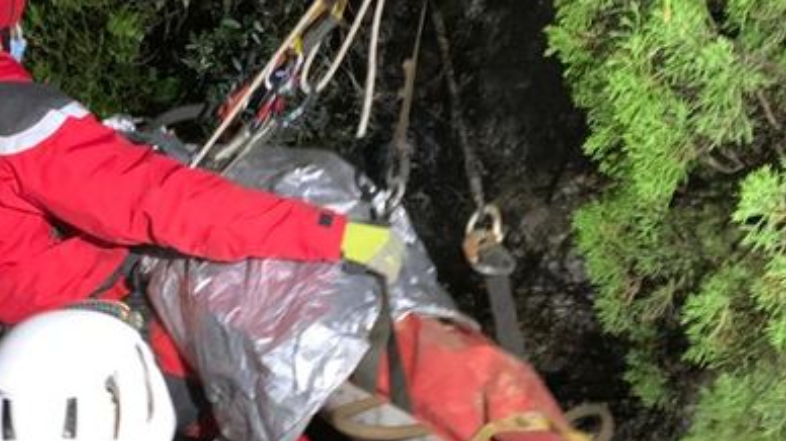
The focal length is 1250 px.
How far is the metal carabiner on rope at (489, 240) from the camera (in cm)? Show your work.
Edges: (483, 205), (505, 276)
Real span ≈ 15.5 cm
Apparent span = sqrt((505 - 483)^2 + (276 - 205)^2) = 74 px
Distance = focal length * real span / apparent span = 1250 * 15.5 / 74 = 261.8 cm
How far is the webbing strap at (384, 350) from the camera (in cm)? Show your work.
Edges: (381, 280), (406, 410)
Real span ≈ 28.6 cm
Apparent span = sqrt((406 - 381)^2 + (410 - 280)^2) = 132 px
Distance = focal length * real span / apparent span = 1250 * 28.6 / 132 = 270.8 cm
